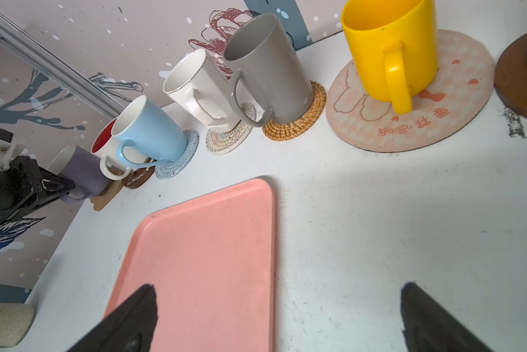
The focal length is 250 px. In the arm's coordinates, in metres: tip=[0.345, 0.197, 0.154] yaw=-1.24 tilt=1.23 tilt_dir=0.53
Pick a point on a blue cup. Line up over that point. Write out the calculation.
Blue cup: at (144, 128)
Where the gripper would land: (365, 336)
Offset right in the image ≈ -0.274 m
Offset up in the image ≈ 0.268 m
Image right, in the arm's axes = (cos(yaw), sin(yaw)) = (cos(-1.24), sin(-1.24)) = (0.325, -0.946)
Image up, in the arm's axes = (-sin(yaw), cos(yaw)) = (0.946, 0.325)
Move = offset right · image right + offset up · image up = -0.274 · (0.325, -0.946) + 0.268 · (0.946, 0.325) = (0.164, 0.346) m
New position = tip + move = (0.345, 0.197) + (0.164, 0.346) = (0.509, 0.543) m
Length of the move = √(0.164² + 0.346²) = 0.383 m
Lined up already (within 0.02 m)? 0.383 ≥ 0.02, so no
